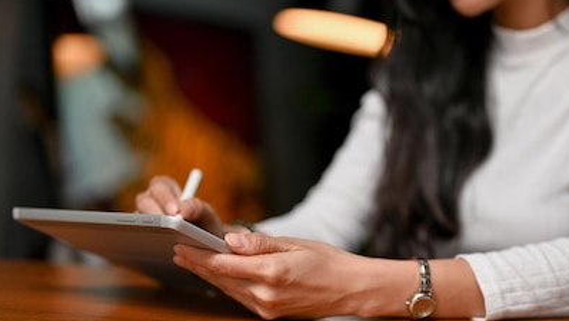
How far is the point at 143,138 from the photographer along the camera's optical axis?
3.26 meters

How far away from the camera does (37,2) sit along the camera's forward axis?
3080 mm

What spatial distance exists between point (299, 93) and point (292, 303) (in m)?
3.14

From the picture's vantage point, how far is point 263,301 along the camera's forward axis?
3.39 ft

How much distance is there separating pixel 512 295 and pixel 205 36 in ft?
8.72

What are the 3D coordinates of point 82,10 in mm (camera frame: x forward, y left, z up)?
(3126, 599, 443)

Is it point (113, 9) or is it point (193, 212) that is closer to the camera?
point (193, 212)

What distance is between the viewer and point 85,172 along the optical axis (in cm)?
305

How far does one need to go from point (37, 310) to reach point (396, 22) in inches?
37.3

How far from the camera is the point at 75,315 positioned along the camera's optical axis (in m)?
1.08

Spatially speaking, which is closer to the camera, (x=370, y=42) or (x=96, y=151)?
(x=96, y=151)

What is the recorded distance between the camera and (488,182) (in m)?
1.63

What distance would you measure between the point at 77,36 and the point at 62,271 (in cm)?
161

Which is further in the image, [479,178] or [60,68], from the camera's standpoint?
[60,68]

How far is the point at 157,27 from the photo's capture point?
3.42 m

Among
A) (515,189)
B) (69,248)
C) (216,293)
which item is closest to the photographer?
(216,293)

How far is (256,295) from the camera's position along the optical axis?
104 centimetres

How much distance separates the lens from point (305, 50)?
4206 millimetres

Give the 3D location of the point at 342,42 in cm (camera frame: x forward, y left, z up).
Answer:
(421, -24, 48)

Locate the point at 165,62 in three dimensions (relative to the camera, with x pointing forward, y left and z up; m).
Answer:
(3.40, 0.39, 0.32)

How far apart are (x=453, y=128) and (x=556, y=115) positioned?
17 cm

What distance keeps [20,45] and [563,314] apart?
223 centimetres

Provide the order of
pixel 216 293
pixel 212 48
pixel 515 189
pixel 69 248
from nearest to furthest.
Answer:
pixel 216 293, pixel 515 189, pixel 69 248, pixel 212 48
